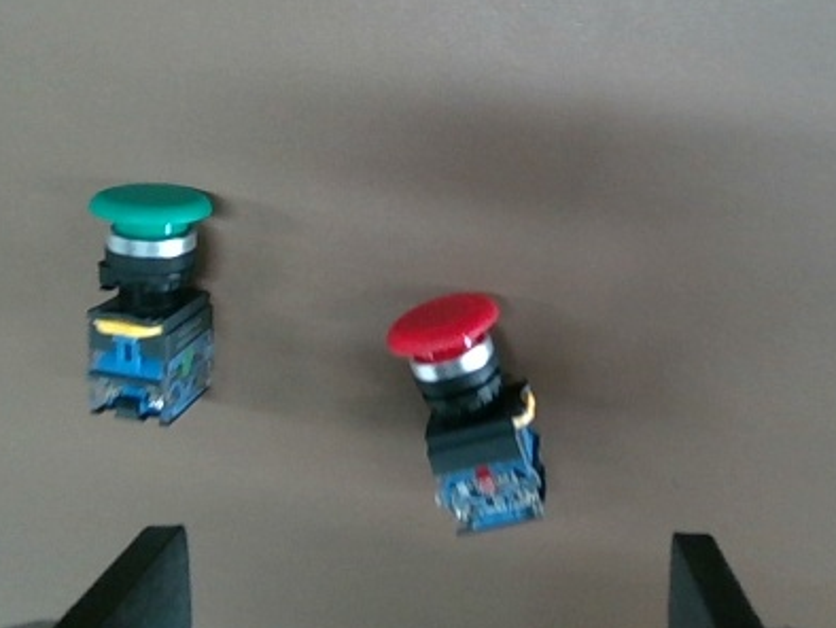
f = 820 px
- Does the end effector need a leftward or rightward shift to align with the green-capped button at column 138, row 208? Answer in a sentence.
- The green-capped button at column 138, row 208 is positioned to the gripper's left.
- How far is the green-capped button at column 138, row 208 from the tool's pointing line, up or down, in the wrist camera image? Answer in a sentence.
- In the gripper's frame, the green-capped button at column 138, row 208 sits relative to its pointing line, up or down, at 6 centimetres up.
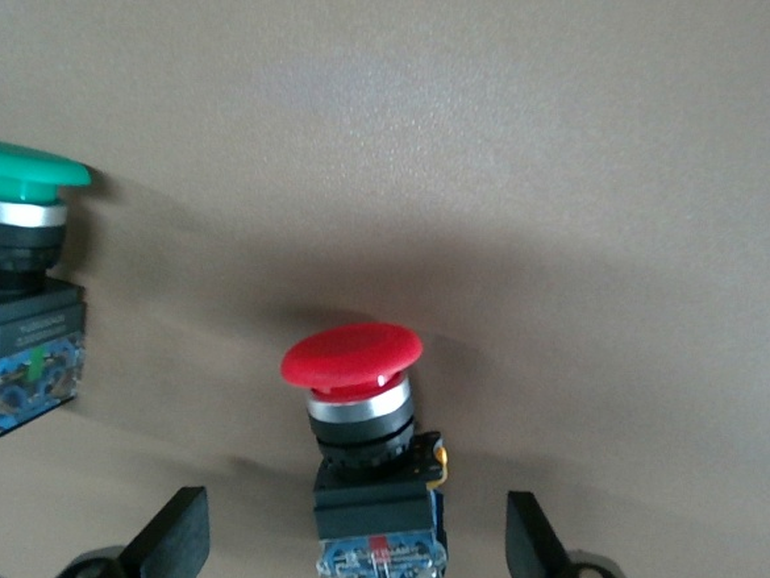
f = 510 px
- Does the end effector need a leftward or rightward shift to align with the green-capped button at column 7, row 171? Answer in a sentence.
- The green-capped button at column 7, row 171 is positioned to the gripper's left.
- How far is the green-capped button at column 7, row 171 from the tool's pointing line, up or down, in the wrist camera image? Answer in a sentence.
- In the gripper's frame, the green-capped button at column 7, row 171 sits relative to its pointing line, up or down, at 10 centimetres up.
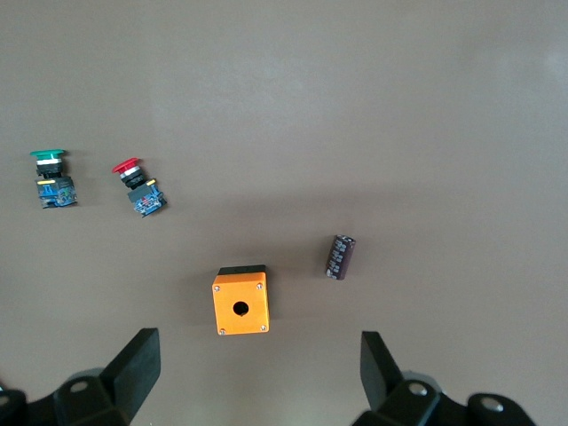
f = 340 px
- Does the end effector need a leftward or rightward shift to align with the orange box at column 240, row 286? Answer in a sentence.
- The orange box at column 240, row 286 is positioned to the gripper's left.
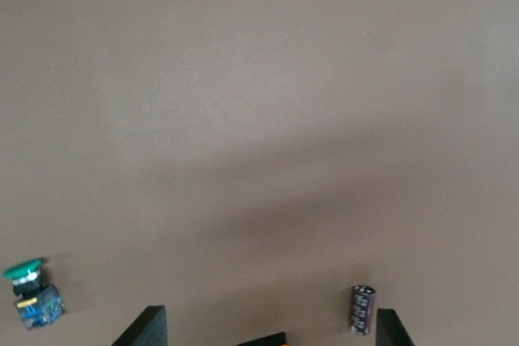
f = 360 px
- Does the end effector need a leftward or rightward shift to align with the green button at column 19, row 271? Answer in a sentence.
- The green button at column 19, row 271 is positioned to the gripper's left.
